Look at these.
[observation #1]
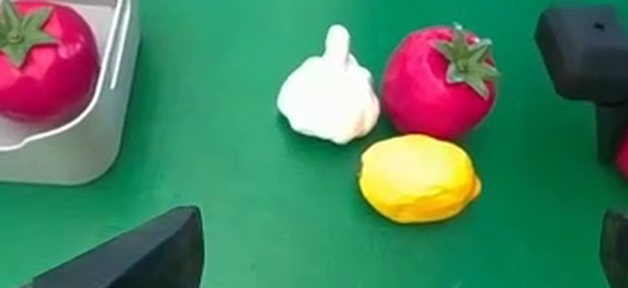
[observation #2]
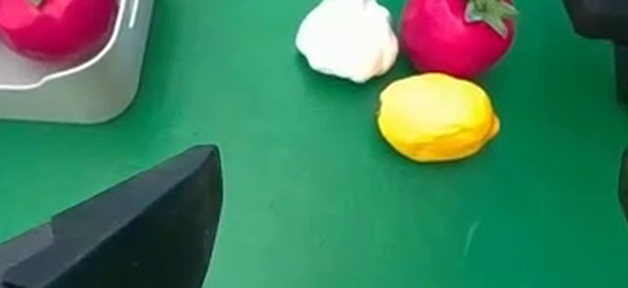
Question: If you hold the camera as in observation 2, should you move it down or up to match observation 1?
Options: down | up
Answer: up

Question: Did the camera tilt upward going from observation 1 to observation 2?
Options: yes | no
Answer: no

